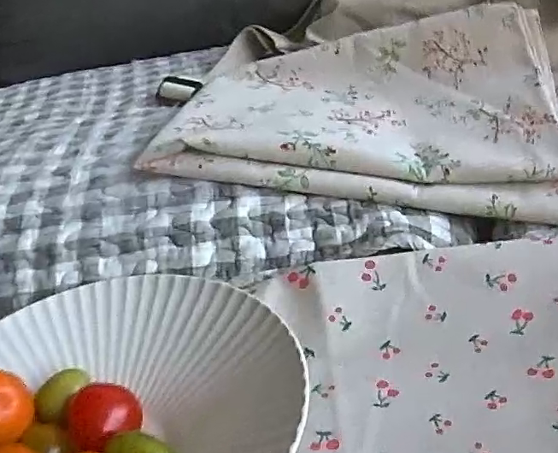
what depth is the point at (231, 211) at 0.418 meters
How much distance separates the camera from the point at (395, 116)? 0.491 meters
Is it the case that the point at (528, 182) lies farther from the camera than the point at (334, 10)? no
Depth of the point at (200, 341) from the viewer? 0.329 meters
Report the depth value at the point at (428, 255). 0.372 meters
How far would I have to move to get from the point at (231, 211) to the point at (395, 116) in a straight line? 0.163 meters
From the camera's point of view, is the point at (163, 379) more than 0.4 meters away? no
